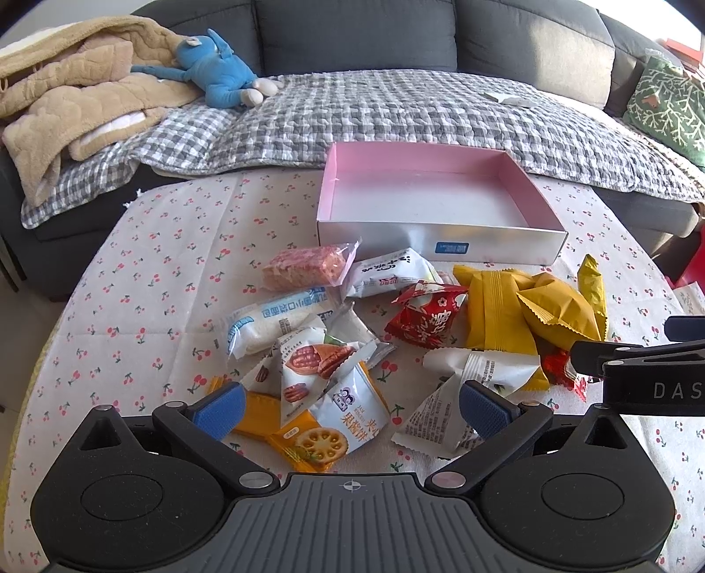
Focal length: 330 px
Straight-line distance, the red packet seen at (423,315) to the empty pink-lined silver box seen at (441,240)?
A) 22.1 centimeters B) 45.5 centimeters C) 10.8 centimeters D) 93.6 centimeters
C

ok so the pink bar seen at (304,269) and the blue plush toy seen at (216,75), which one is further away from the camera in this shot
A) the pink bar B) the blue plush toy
B

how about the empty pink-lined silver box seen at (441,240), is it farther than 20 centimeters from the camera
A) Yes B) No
A

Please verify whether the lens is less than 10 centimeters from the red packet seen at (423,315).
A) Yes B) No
B

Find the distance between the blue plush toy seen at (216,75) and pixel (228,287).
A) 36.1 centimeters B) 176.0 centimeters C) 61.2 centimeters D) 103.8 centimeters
C

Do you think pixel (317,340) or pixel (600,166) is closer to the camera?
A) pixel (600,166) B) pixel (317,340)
B

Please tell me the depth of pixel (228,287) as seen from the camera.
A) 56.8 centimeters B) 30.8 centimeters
B

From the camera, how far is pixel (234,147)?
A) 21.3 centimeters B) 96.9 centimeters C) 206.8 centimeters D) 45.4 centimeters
D

